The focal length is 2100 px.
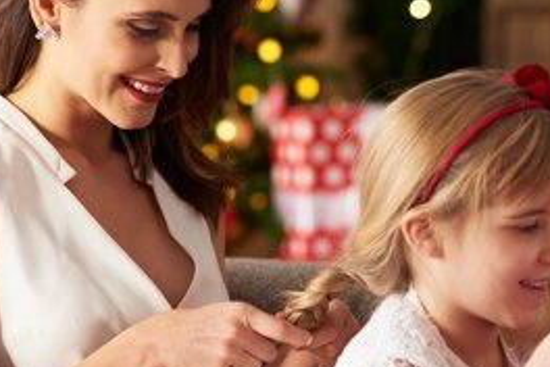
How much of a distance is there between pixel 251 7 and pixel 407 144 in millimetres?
313

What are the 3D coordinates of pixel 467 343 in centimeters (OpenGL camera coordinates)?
(18, -15, -199)

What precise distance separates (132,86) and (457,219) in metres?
0.35

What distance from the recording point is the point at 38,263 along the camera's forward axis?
2.02m

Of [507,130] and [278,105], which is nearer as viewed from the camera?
[507,130]

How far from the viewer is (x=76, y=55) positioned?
205 cm

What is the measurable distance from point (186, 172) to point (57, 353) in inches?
12.4

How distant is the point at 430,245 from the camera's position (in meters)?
1.96

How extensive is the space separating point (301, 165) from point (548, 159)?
2387 millimetres

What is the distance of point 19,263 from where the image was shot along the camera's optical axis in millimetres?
2007

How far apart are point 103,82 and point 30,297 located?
217 millimetres

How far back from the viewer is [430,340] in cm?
194

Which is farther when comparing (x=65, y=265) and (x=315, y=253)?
(x=315, y=253)

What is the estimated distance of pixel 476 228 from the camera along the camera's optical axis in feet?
6.30

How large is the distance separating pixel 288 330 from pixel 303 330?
1.8 inches

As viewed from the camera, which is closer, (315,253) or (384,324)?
(384,324)

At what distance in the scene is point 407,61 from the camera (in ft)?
15.8

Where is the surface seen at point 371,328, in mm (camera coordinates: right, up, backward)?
(91, -137, -1982)

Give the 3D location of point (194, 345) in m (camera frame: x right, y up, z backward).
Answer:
(-0.07, -0.14, -1.85)

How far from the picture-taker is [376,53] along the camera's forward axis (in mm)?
4859

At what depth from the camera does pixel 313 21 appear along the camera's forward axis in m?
4.89
